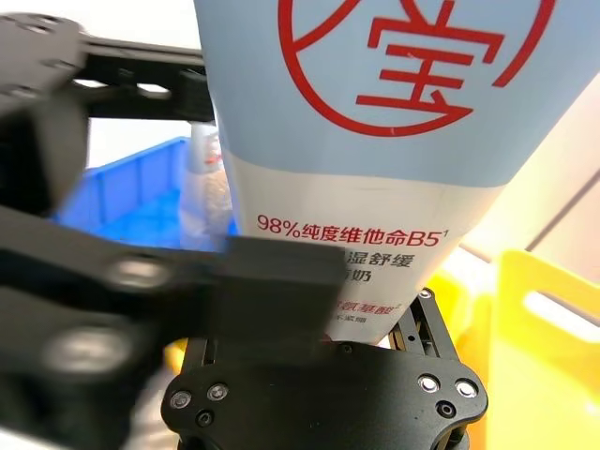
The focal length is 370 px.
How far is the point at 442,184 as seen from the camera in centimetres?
7.4

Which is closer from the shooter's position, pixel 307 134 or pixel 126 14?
pixel 307 134

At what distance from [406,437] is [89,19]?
2.828 ft

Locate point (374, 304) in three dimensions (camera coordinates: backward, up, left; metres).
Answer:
(-0.108, -0.023, -0.021)

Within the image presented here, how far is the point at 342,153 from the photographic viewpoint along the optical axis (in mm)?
70

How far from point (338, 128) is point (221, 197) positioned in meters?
0.239

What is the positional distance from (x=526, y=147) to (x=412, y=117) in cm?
2.5

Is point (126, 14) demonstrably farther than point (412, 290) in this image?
Yes

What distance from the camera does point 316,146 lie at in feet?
0.227

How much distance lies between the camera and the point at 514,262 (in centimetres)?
36.2

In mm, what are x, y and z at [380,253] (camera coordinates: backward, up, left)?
(-90, -7, -19)

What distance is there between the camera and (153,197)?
418 mm

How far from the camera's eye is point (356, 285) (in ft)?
0.330

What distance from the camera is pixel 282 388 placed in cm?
10.4

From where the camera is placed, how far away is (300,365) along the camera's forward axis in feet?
0.356

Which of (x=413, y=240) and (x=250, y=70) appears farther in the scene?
(x=413, y=240)

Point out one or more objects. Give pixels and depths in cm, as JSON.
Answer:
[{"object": "tube", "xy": [394, 122], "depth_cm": 6.5}]
